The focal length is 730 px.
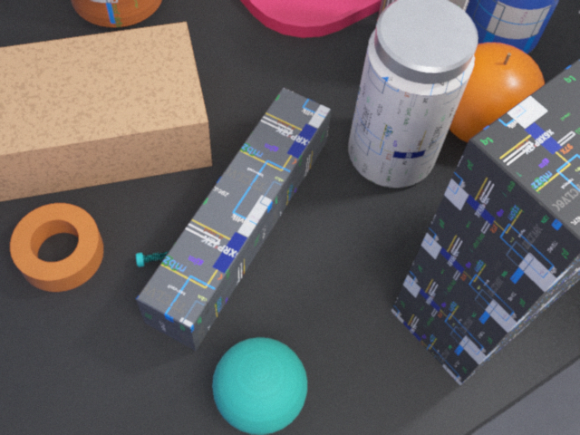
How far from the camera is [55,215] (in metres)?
0.500

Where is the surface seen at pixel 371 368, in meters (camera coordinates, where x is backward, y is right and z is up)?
(-0.478, 0.053, -0.098)

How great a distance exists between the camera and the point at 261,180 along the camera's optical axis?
0.492 meters

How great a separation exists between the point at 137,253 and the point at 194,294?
0.079m

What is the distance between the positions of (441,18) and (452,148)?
0.140 meters

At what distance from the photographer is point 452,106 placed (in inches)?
18.36

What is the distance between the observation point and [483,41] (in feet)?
1.955

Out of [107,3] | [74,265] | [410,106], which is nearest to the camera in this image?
[410,106]

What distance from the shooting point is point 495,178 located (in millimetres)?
318

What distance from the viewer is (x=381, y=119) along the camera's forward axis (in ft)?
1.561

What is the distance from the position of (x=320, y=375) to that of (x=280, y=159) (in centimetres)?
14.6

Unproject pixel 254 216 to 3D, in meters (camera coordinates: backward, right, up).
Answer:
(-0.479, -0.023, 0.001)

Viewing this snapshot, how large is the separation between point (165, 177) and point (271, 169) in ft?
0.297

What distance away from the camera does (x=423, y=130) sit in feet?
1.562

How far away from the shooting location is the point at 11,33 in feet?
1.963

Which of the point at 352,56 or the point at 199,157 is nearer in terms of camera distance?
the point at 199,157

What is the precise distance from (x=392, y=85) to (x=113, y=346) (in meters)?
0.244

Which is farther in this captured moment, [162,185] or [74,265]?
[162,185]

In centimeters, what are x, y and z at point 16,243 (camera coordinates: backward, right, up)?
(-48.8, -18.2, -1.7)

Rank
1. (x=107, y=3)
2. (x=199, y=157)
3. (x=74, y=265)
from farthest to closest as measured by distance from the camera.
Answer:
(x=107, y=3) → (x=199, y=157) → (x=74, y=265)

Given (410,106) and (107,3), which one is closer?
(410,106)

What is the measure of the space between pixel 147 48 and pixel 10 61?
0.312 feet

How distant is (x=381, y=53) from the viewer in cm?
43.9
